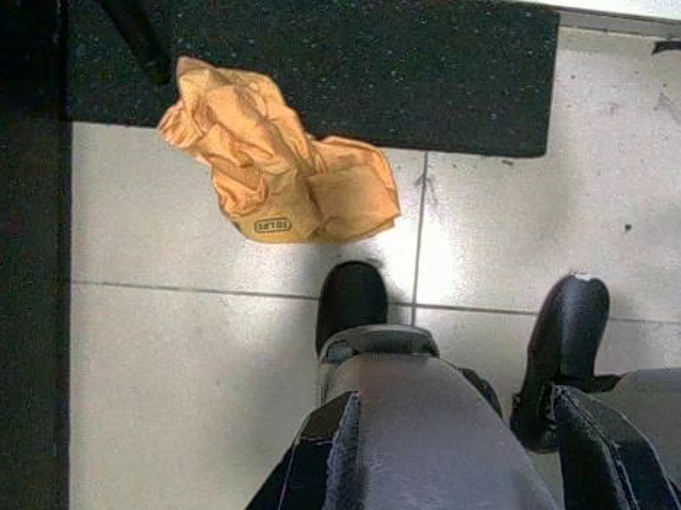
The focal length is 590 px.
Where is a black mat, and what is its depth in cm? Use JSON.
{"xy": [339, 61], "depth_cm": 53.8}
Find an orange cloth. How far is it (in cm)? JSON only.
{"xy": [280, 172], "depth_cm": 49.6}
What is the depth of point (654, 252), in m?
0.618
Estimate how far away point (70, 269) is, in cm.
57.3
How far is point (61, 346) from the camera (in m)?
0.573
